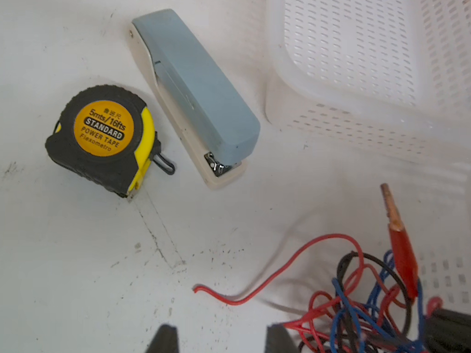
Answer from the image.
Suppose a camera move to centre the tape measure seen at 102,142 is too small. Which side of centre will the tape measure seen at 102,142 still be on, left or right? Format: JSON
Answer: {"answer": "left"}
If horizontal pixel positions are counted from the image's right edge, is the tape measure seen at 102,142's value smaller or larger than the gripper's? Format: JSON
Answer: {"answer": "larger"}
